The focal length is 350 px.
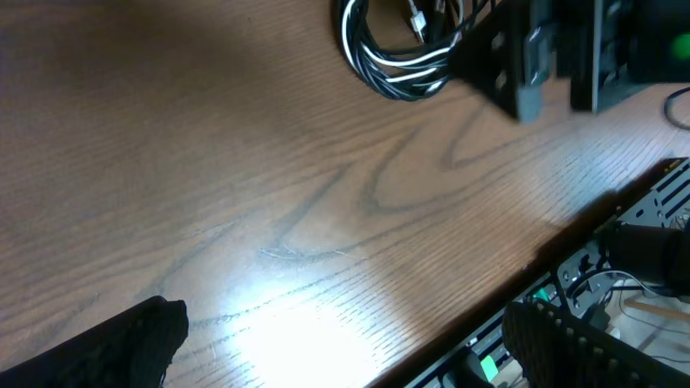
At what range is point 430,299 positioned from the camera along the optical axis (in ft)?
1.17

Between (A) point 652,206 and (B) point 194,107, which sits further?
(A) point 652,206

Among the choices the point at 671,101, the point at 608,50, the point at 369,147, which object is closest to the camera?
the point at 608,50

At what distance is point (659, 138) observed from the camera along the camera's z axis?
0.49 m

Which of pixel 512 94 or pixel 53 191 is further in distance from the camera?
pixel 53 191

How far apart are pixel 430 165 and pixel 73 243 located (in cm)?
30.6

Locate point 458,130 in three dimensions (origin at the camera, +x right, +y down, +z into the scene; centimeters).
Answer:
(11.6, -6.6, 36.6)

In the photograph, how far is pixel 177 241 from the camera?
10.68 inches

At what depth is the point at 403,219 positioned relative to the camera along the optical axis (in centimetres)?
34.4

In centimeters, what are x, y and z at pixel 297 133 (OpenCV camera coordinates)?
(-4.4, -5.3, 30.4)

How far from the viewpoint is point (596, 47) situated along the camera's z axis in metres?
0.17

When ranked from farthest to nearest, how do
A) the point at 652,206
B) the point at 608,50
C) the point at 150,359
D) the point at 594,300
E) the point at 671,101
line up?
the point at 671,101 → the point at 652,206 → the point at 594,300 → the point at 608,50 → the point at 150,359

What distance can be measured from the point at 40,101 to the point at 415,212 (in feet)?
1.02

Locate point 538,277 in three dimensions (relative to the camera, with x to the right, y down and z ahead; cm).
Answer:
(21.4, 9.3, 39.1)

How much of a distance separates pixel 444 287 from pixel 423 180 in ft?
0.37

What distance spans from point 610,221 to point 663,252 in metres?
0.07

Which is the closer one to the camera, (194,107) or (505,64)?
(505,64)

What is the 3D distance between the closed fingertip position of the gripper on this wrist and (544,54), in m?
0.17

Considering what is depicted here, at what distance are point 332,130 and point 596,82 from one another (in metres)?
0.20

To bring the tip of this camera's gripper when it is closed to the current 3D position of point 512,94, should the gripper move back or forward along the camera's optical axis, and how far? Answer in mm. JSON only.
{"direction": "forward", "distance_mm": 93}

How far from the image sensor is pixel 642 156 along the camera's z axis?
479 millimetres

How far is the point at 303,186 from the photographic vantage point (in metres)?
0.31

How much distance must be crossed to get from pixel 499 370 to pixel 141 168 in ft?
1.28

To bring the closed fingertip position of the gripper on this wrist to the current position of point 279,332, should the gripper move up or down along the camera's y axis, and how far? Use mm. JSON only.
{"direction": "down", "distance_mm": 85}

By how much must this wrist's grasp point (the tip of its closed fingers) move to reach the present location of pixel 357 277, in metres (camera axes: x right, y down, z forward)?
(0.010, 0.044, 0.231)

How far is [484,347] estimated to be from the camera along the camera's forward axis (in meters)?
0.36

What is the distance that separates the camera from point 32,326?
0.784 ft
